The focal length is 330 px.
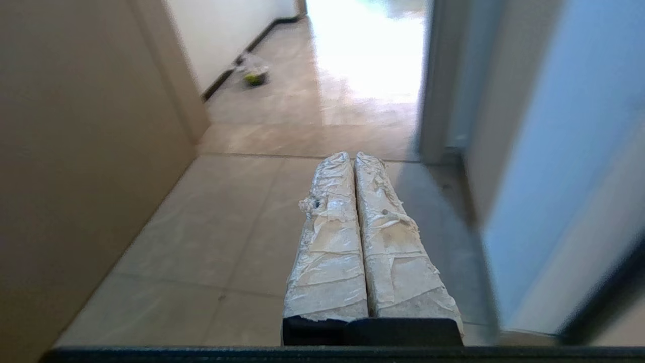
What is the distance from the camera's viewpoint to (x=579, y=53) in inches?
18.43

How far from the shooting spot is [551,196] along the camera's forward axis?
21.24 inches

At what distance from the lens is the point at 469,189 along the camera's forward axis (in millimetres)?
1053

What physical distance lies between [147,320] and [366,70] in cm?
162.9

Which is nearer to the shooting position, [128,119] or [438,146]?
[128,119]

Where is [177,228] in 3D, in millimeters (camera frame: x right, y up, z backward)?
(-496, -150, -1117)

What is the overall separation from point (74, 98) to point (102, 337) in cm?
63.5

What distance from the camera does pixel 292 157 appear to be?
1349 millimetres

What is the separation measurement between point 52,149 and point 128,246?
38.8 centimetres

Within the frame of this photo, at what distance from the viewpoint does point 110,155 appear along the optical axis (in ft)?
3.238

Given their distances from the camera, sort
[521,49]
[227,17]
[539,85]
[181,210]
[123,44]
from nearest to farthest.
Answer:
[539,85]
[521,49]
[123,44]
[181,210]
[227,17]

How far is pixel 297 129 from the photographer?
58.98 inches

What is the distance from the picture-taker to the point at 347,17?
107.95 inches

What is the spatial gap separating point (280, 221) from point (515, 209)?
68.6cm

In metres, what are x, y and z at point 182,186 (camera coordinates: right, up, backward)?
(-0.546, -0.010, -1.280)

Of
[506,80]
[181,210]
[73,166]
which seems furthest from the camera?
[181,210]

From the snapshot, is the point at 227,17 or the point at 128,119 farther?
the point at 227,17

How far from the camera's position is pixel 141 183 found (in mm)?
1115

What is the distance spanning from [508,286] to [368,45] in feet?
6.258

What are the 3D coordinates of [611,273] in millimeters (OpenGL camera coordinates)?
(467, -143, -520)

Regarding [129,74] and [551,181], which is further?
[129,74]

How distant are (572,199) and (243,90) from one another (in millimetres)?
1718

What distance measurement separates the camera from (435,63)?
0.984 m
